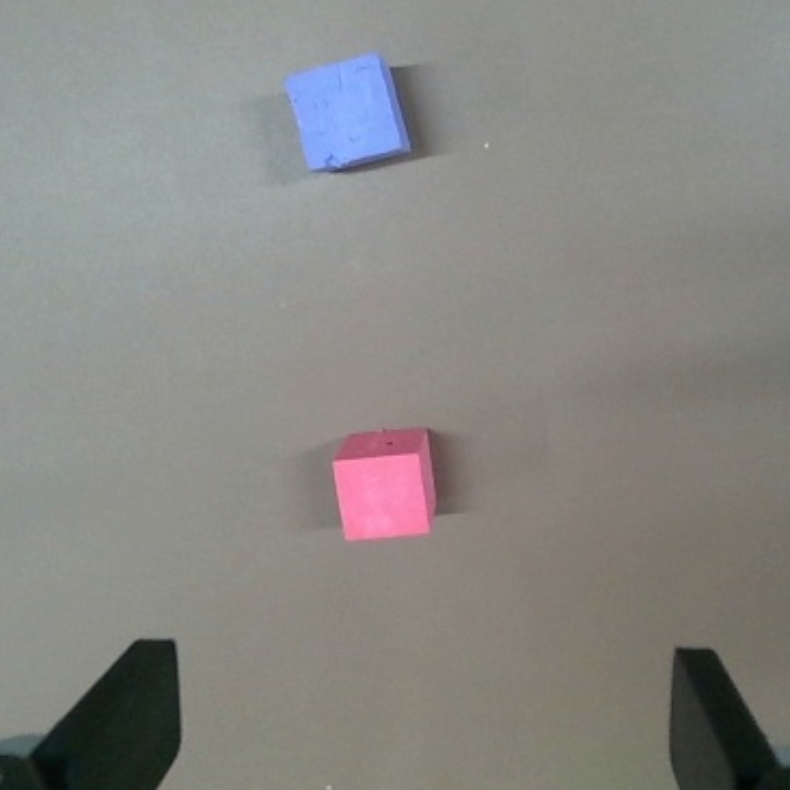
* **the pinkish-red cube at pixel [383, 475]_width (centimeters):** 6.5
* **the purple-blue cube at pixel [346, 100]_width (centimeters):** 6.3
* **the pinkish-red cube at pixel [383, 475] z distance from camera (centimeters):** 57.1
